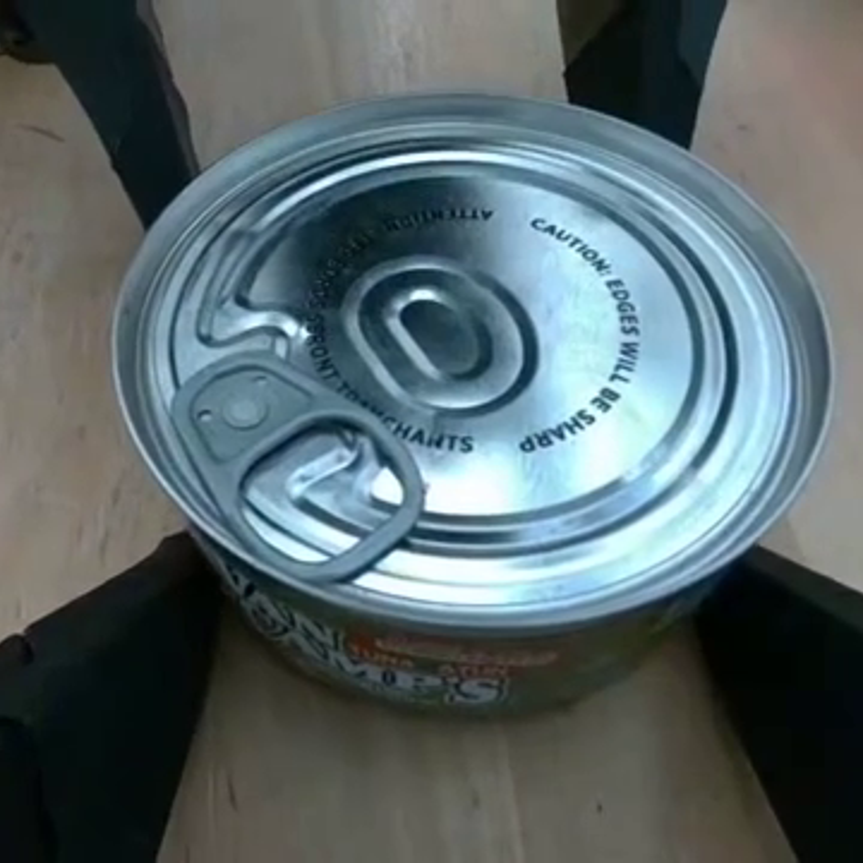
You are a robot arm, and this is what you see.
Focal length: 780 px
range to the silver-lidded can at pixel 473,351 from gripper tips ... 3.5cm
